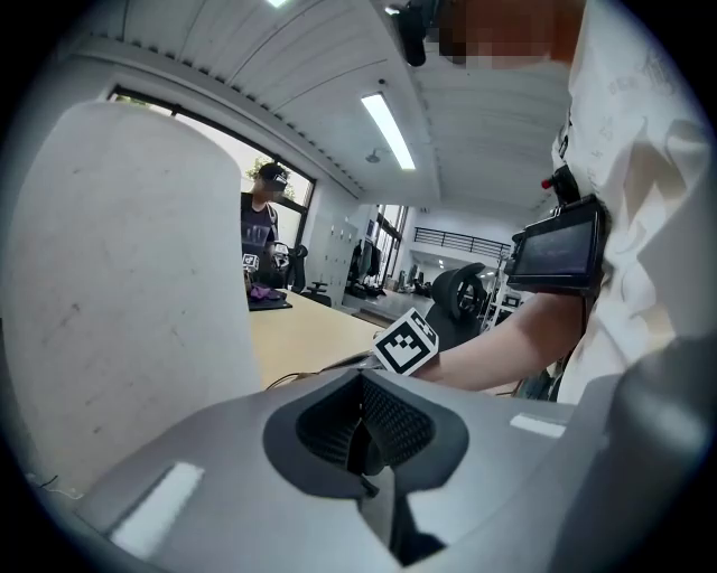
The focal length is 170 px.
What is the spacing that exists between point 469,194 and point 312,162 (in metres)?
2.99

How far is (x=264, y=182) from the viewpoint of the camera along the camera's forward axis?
0.81 meters

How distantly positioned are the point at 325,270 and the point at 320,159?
2.02 m

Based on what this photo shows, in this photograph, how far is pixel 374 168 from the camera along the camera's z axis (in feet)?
9.08

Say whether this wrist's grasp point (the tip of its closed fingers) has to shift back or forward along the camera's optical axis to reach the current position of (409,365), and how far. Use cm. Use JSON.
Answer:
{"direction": "forward", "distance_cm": 8.6}

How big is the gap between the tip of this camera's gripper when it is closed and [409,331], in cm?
11.0

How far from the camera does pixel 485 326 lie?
8.498 feet

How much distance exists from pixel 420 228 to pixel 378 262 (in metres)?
1.58

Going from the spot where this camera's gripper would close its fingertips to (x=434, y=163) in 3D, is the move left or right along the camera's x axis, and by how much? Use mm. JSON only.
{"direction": "right", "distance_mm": 1072}

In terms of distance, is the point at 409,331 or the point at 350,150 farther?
the point at 350,150

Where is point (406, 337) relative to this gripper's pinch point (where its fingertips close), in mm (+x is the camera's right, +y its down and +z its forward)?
(53, 13, 94)

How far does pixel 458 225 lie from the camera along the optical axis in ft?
13.01

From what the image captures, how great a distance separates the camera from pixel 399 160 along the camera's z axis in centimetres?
185.2

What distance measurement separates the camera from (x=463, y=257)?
4008mm

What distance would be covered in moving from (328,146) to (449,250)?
146.55 inches

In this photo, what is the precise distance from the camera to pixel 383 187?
3.44 metres

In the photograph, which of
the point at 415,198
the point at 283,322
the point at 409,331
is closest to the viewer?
the point at 409,331

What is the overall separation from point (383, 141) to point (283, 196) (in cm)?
187.2

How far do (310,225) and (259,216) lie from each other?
2208 mm

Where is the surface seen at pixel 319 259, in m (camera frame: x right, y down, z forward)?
(-0.674, -0.460, 2.913)

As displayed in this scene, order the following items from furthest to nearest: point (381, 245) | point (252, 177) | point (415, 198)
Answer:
1. point (381, 245)
2. point (415, 198)
3. point (252, 177)

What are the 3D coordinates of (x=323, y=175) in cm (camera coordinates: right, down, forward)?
(-66.8, -211.6, 287.1)

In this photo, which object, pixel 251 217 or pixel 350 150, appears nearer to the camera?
pixel 251 217

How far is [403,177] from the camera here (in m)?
2.81

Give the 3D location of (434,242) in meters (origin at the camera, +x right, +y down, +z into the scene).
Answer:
(2.080, -1.174, 4.316)

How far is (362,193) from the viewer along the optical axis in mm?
3900

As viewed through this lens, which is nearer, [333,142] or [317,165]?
[333,142]
